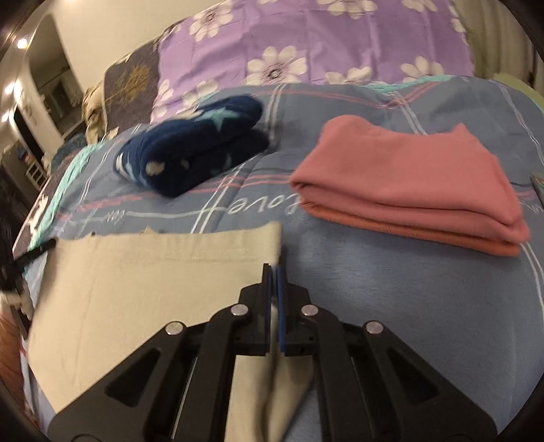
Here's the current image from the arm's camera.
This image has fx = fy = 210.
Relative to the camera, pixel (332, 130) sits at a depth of 0.17 meters.
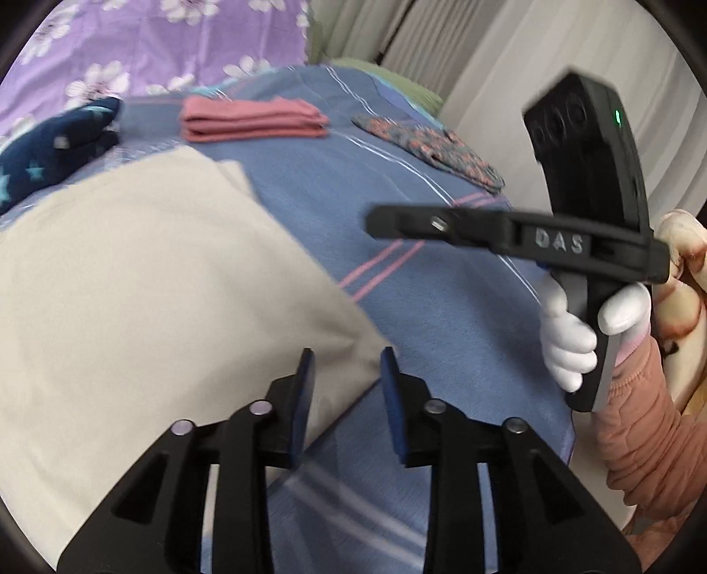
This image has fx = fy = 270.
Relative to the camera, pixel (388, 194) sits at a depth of 0.28 meters.
